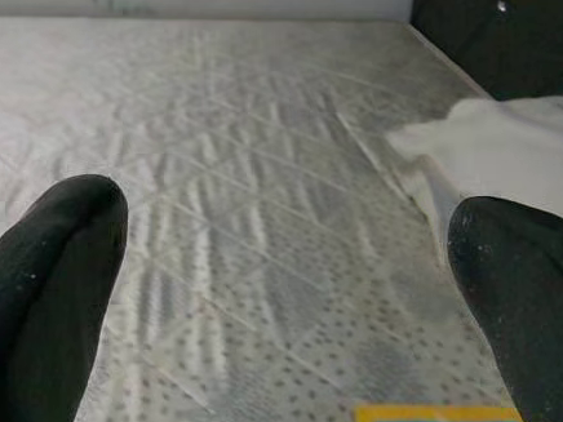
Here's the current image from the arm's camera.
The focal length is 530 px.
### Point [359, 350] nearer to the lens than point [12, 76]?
Yes.

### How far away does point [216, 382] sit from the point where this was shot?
About 49.6 cm.

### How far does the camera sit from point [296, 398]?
About 49.2 cm.

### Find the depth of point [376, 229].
About 70.3 cm.

